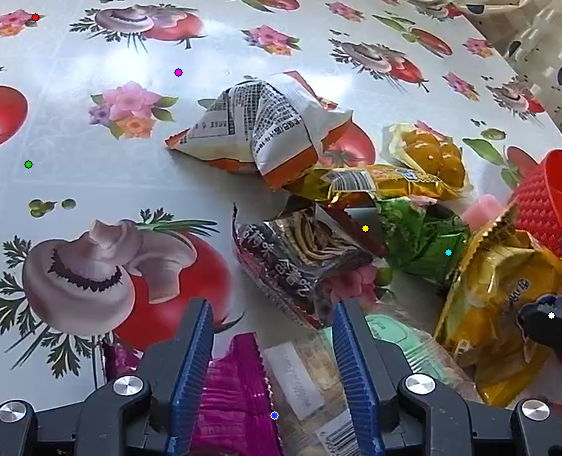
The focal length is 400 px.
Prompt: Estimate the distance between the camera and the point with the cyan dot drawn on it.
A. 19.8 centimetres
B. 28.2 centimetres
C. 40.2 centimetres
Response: A. 19.8 centimetres

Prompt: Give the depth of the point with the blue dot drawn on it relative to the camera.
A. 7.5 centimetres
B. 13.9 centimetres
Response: B. 13.9 centimetres

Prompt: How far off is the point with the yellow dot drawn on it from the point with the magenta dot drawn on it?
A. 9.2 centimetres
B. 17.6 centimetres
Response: B. 17.6 centimetres

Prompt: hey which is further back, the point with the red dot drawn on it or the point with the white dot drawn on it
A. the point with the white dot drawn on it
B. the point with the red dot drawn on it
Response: B. the point with the red dot drawn on it

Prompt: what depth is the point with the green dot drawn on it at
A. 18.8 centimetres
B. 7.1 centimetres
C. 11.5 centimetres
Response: A. 18.8 centimetres

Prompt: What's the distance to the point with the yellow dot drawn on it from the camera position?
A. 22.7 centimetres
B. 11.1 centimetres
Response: A. 22.7 centimetres

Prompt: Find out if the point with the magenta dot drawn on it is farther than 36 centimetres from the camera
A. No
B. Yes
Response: A. No

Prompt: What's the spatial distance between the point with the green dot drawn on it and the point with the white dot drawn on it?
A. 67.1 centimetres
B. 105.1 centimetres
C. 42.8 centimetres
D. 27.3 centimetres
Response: D. 27.3 centimetres

